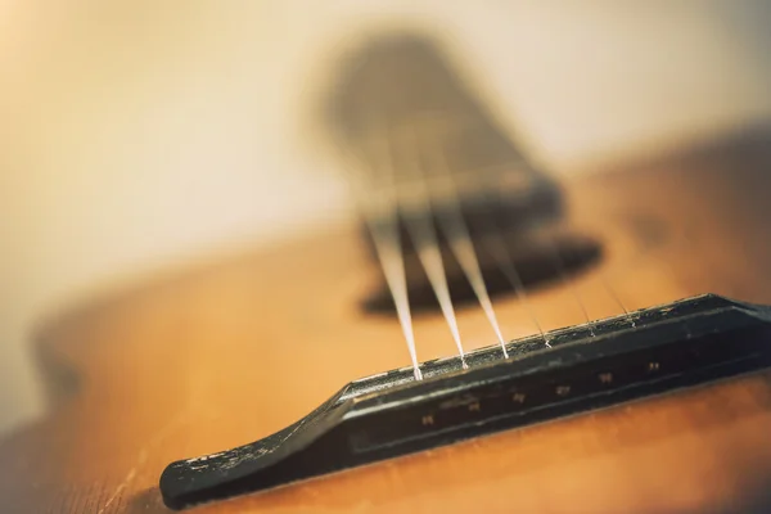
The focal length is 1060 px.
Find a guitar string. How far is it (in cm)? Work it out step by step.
Pixel: (427, 239)
Edge pixels: (391, 129), (465, 368)
Span in the image = sqrt((465 - 391)^2 + (368 - 129)^2) = 250 px
Actual span ≈ 10.0 cm
Depth = focal length * actual span / span in the image = 1060 * 10.0 / 250 = 42.4 cm
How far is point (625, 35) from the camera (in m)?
0.523
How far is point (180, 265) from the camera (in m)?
0.455
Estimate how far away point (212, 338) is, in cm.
38.8
